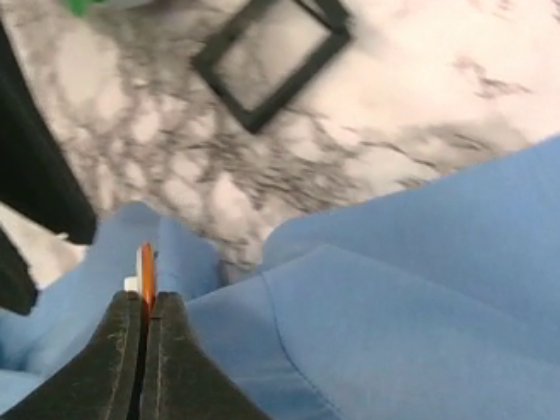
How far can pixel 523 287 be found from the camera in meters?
0.250

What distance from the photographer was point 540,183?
262 mm

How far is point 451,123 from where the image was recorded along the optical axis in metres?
0.292

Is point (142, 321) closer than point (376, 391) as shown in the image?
Yes

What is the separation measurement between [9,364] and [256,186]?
0.548 ft

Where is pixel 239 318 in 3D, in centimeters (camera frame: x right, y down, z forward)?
(-1.8, 4.6, 28.8)

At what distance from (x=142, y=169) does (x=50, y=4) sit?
0.207 m

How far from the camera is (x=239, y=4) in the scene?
0.388m

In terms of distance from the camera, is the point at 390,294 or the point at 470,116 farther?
the point at 470,116

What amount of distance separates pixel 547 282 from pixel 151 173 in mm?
212

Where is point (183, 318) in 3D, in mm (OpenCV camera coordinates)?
(-18, 20, 123)

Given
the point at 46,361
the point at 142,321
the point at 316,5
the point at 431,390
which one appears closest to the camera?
the point at 142,321

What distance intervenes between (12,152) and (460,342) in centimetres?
16.9

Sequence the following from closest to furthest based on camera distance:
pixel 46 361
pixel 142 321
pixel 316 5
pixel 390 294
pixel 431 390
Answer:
pixel 142 321
pixel 431 390
pixel 390 294
pixel 316 5
pixel 46 361

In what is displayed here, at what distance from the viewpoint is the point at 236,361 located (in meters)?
0.277

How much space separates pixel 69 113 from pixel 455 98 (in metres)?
0.256

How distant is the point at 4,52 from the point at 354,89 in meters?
0.184

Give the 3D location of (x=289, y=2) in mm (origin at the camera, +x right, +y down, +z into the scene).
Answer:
(4, -112, 367)

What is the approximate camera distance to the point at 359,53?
0.331 m

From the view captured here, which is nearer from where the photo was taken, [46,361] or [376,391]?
[376,391]

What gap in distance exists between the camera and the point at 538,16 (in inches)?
11.48

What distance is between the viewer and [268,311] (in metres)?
0.286

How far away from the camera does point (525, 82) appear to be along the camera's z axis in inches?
11.14
